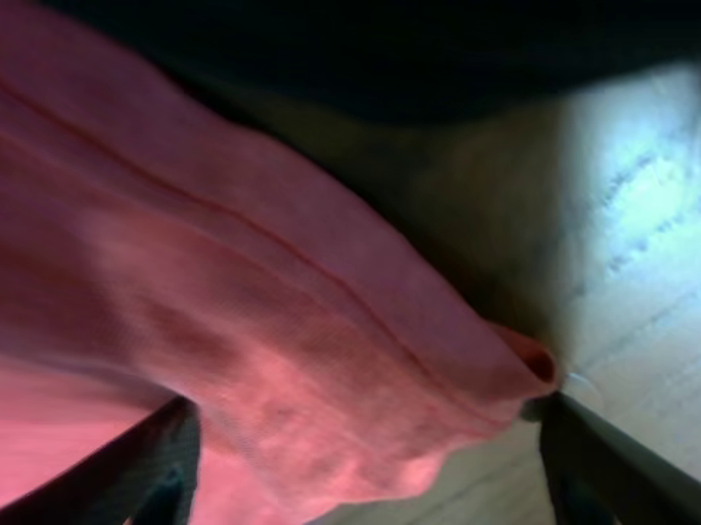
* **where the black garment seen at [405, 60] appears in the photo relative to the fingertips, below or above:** above
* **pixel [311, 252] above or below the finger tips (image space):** above
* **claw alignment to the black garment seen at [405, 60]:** 5 millimetres right / 69 millimetres up
